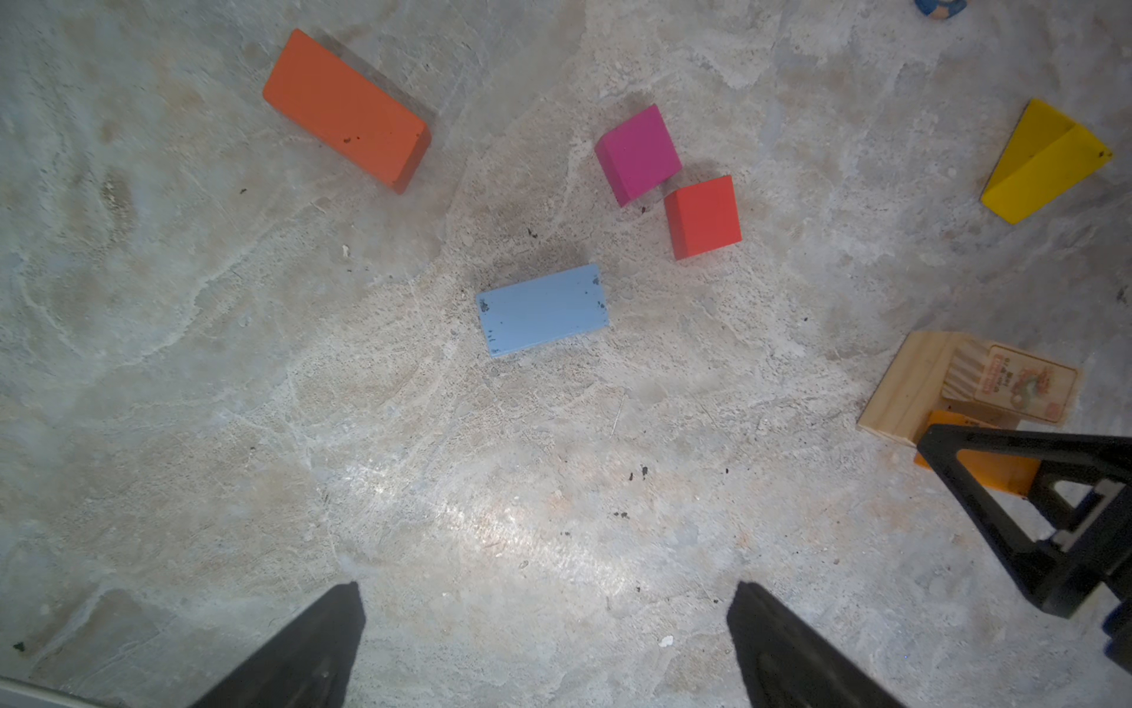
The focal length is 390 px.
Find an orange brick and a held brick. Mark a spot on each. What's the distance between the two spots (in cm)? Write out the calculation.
Orange brick: pixel (345, 110), depth ≈ 16.7 cm
Held brick: pixel (980, 471), depth ≈ 19.3 cm
Offset in the image plane ≈ 33.1 cm
Depth offset = 19.3 − 16.7 = 2.6 cm
Straight-line distance = √(offset in the image plane² + depth offset²) = √(33.1² + 2.6²) = 33.2 cm
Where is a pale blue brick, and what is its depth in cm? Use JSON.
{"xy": [541, 308], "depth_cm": 18.9}
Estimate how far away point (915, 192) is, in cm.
22.0
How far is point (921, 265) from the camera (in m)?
0.227
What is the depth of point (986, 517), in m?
0.167
